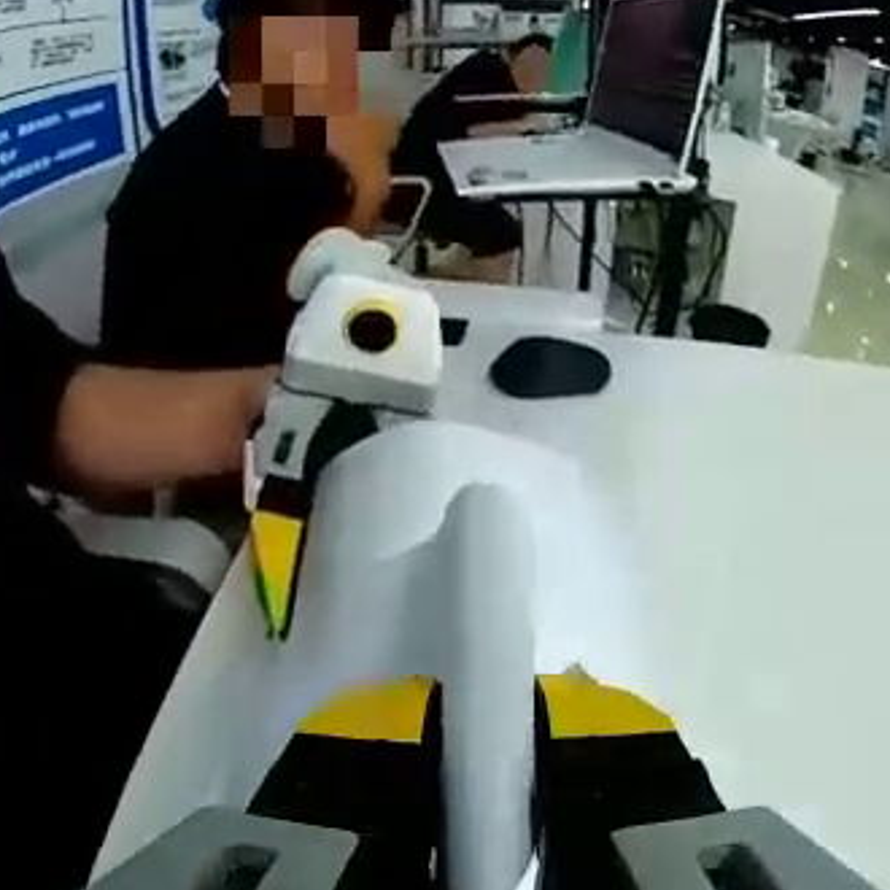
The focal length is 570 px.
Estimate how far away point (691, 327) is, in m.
1.69
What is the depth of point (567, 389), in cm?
46.2
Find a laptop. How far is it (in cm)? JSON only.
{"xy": [632, 146], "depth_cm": 63.7}
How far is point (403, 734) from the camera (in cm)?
8.1
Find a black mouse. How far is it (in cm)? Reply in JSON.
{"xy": [538, 368], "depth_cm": 47.5}
